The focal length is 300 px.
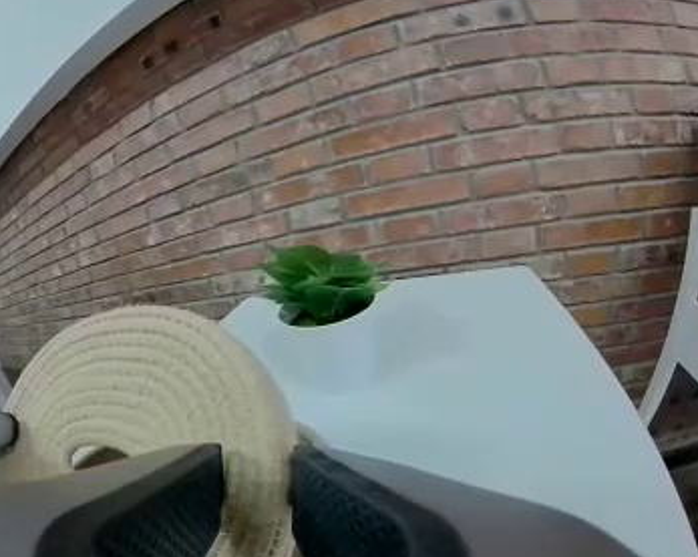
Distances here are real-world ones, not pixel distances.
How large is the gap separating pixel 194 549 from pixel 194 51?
800 millimetres

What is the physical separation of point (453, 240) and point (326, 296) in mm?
395

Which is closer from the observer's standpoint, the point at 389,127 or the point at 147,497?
the point at 147,497

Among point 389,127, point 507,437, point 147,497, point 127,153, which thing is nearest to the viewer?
point 147,497

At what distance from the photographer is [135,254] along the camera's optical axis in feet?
2.371

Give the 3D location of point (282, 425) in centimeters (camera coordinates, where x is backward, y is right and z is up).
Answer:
(-10.5, -2.3, -5.5)

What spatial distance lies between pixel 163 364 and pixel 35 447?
11.0cm

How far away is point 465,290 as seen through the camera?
527 millimetres

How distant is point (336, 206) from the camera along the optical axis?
2.023 feet

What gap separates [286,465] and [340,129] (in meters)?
0.586

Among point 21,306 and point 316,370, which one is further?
point 21,306

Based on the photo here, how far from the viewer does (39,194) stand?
2.291 ft

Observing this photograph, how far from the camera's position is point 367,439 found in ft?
0.885

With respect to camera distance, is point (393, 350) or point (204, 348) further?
point (393, 350)

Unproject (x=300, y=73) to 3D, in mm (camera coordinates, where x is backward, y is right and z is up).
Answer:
(-537, -71, 398)

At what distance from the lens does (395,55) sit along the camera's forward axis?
511 millimetres

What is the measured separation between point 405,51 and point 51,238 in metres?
1.215

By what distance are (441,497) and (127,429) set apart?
129mm

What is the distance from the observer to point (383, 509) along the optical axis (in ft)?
0.212

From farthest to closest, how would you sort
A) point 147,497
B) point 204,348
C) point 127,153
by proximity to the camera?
point 127,153 > point 204,348 > point 147,497

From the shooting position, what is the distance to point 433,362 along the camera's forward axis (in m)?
0.363

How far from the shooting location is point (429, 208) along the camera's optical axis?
0.598m

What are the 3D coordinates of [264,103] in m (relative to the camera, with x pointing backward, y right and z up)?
(-0.562, -0.152, 0.358)
